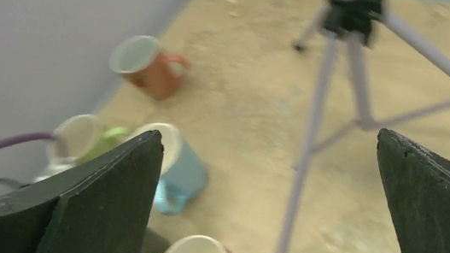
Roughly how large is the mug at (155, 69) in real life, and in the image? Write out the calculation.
True span: about 12.2 cm
Edge pixels: (119, 45), (179, 85)
Span in the image = sqrt((179 - 119)^2 + (85 - 45)^2) = 72 px
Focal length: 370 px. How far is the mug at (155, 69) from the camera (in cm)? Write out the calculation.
Distance = focal length * true span / span in the image = 370 * 12.2 / 72 = 62.7 cm
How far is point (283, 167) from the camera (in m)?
0.538
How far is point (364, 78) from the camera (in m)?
0.410
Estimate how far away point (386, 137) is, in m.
0.139
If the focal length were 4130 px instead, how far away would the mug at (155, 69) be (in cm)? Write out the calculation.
Distance = focal length * true span / span in the image = 4130 * 12.2 / 72 = 699.8 cm
